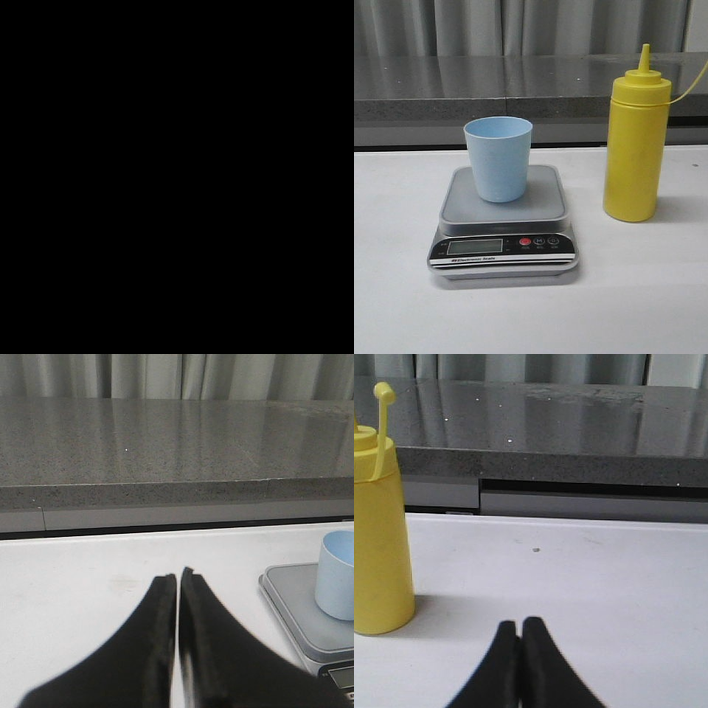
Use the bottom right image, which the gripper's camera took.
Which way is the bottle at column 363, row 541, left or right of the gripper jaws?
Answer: left
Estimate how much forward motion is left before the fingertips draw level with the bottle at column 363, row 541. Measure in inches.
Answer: 8.1
